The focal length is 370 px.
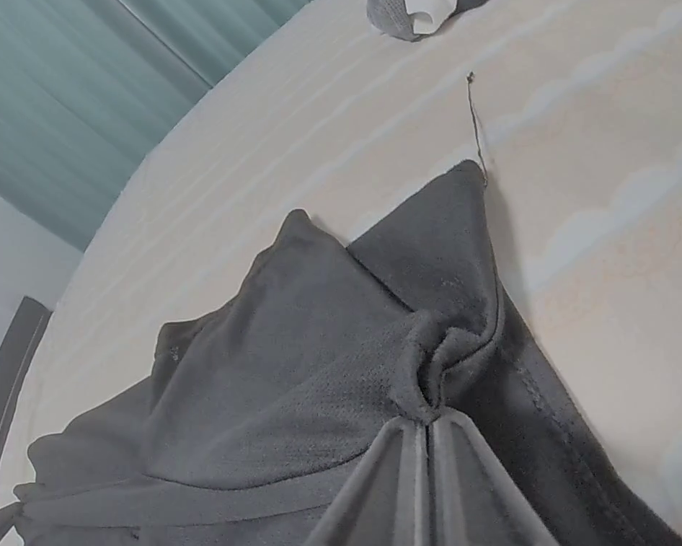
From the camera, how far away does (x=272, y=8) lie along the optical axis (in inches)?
52.28

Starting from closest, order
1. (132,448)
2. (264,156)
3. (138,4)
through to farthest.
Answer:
1. (132,448)
2. (264,156)
3. (138,4)

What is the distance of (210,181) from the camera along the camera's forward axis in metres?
0.456

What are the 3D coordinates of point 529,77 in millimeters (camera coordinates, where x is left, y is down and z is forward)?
(-96, -101, 161)

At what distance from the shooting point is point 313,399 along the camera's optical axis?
136 millimetres

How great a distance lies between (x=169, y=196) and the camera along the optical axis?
1.946 ft

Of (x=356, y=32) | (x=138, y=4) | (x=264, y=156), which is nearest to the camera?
(x=264, y=156)

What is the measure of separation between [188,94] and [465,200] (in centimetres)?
185.7

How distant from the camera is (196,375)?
207 millimetres

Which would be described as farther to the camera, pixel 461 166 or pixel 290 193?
pixel 290 193

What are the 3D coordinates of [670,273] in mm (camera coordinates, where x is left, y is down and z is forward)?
(-92, 3, 80)

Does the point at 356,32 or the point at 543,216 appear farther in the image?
the point at 356,32

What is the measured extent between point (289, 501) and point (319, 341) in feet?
0.211

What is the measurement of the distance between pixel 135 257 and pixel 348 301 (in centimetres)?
49.0

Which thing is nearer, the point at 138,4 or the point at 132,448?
the point at 132,448

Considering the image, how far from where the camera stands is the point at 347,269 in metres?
0.166

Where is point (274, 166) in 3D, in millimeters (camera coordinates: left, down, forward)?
(61, -93, 329)

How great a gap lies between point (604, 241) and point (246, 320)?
0.174 meters

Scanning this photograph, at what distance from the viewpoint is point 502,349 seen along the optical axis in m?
0.103

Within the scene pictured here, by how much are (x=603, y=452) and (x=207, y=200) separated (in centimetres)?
42.4

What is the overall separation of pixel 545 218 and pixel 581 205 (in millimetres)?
14

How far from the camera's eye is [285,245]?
210mm

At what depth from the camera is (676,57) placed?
10.2 cm
